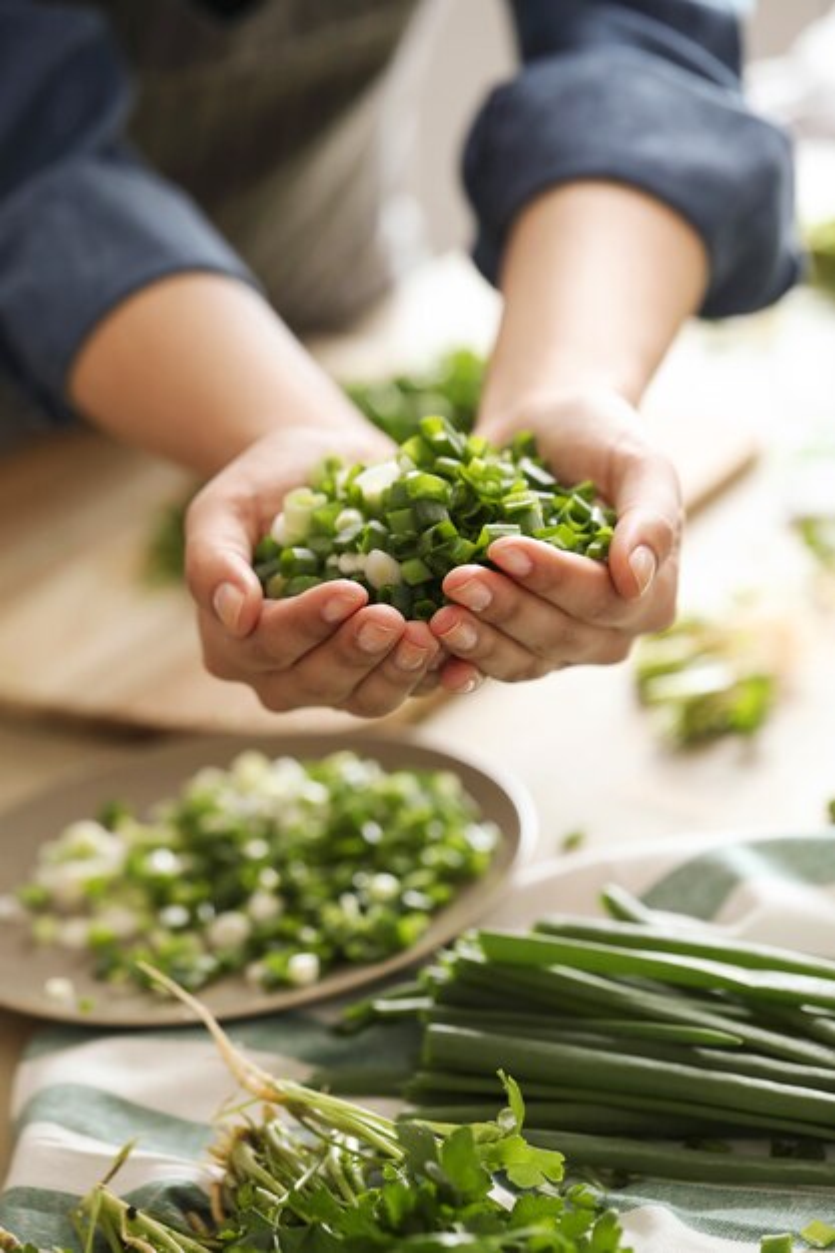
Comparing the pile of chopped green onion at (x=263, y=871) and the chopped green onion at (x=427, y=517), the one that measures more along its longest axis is the pile of chopped green onion.
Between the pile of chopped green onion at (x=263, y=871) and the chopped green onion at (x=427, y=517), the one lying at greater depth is the pile of chopped green onion.
